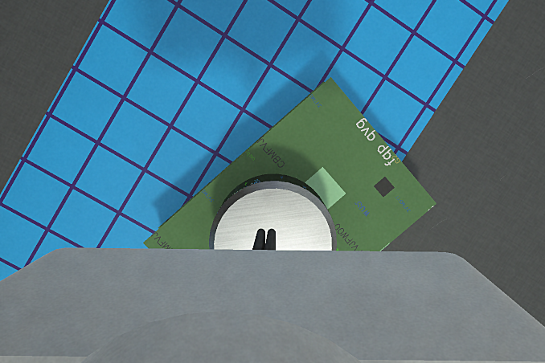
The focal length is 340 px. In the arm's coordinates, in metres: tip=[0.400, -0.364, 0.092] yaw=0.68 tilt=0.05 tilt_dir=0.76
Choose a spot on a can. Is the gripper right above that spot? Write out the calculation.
Can: pixel (276, 211)
Spot straight below the gripper: (268, 211)
Gap right in the image ≈ 0.006 m
Gap up in the image ≈ -0.001 m
Image right, in the arm's axes = (cos(yaw), sin(yaw)) = (cos(0.68), sin(0.68)) = (0.778, 0.629)
Image up, in the arm's axes = (-sin(yaw), cos(yaw)) = (-0.629, 0.778)
Move = gap right * image right + gap up * image up = 0.006 * (0.778, 0.629) + (-0.001) * (-0.629, 0.778) = (0.005, 0.003) m
New position = tip + move = (0.400, -0.364) + (0.005, 0.003) = (0.405, -0.361) m
Length of the move = sqrt(0.005^2 + 0.003^2) = 0.006 m
Lined up (within 0.02 m)? 0.006 < 0.02, so yes
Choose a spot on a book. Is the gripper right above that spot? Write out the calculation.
Book: pixel (326, 165)
Spot straight below the gripper: (268, 211)
Gap right in the image ≈ 0.044 m
Gap up in the image ≈ 0.025 m
Image right, in the arm's axes = (cos(yaw), sin(yaw)) = (cos(0.68), sin(0.68)) = (0.778, 0.629)
Image up, in the arm's axes = (-sin(yaw), cos(yaw)) = (-0.629, 0.778)
Move = gap right * image right + gap up * image up = 0.044 * (0.778, 0.629) + 0.025 * (-0.629, 0.778) = (0.019, 0.047) m
New position = tip + move = (0.400, -0.364) + (0.019, 0.047) = (0.419, -0.317) m
Length of the move = sqrt(0.019^2 + 0.047^2) = 0.051 m
Lined up (within 0.02 m)? 0.051 >= 0.02, so no
